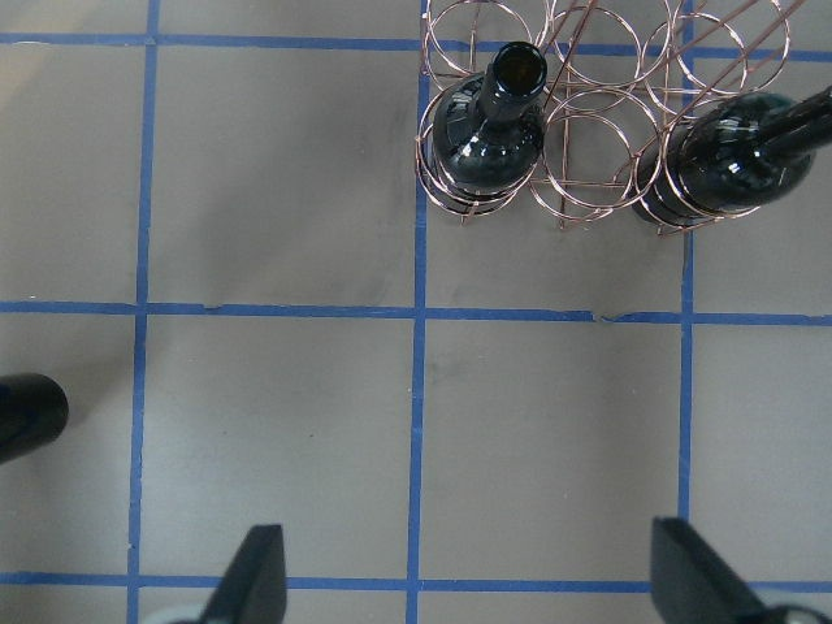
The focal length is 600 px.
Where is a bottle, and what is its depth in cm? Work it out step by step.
Pixel: (741, 156)
Opposite edges: (718, 107), (752, 205)
Size in pixels = √((752 - 718)² + (205 - 107)²) = 104 px
True size ≈ 6.6 cm
Depth = focal length × true size / size in pixels = 600 × 6.6 / 104 = 38.1 cm
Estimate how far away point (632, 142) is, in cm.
53.4
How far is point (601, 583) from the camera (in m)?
0.530
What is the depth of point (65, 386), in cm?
52.5
